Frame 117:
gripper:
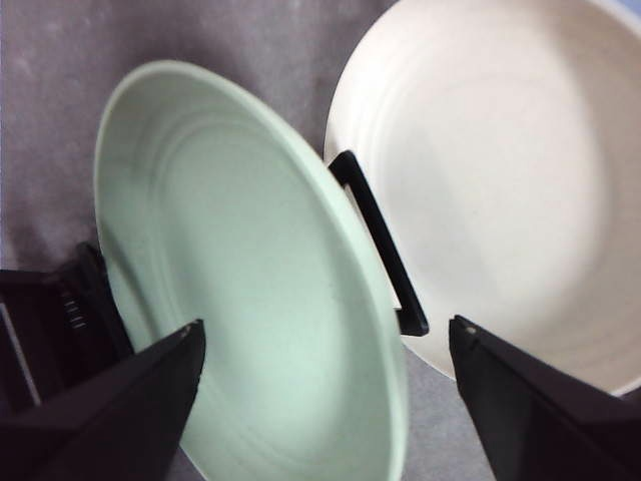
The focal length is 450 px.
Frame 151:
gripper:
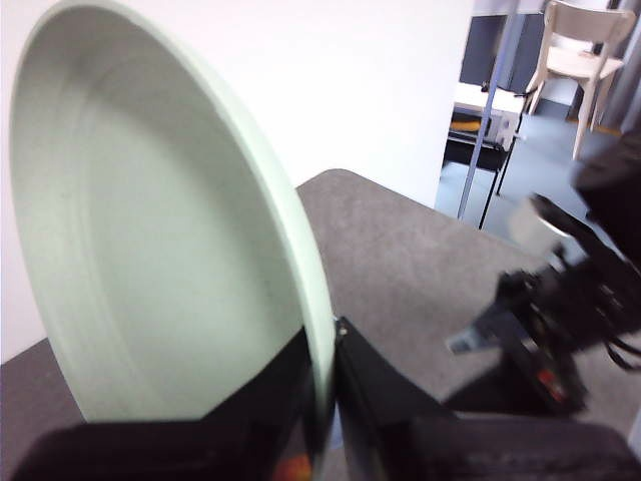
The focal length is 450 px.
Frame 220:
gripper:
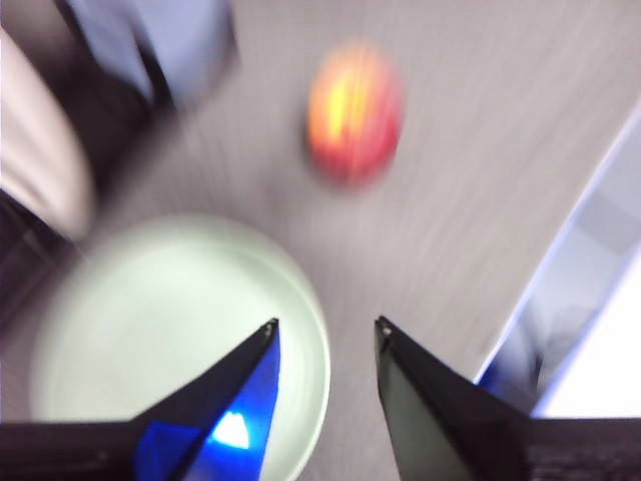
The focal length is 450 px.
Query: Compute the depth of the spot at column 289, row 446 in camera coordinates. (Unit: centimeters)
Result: Around 30.4cm
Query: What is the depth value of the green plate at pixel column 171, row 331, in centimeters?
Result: Around 33.4cm
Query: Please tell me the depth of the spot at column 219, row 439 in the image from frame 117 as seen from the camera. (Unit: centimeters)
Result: Around 24.8cm
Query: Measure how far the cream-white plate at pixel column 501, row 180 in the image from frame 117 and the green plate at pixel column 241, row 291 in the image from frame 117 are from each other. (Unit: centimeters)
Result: Around 13.6cm
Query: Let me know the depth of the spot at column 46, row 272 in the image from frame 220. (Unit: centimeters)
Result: Around 35.6cm
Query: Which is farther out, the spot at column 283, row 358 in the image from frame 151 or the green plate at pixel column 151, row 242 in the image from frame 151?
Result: The green plate at pixel column 151, row 242 in the image from frame 151
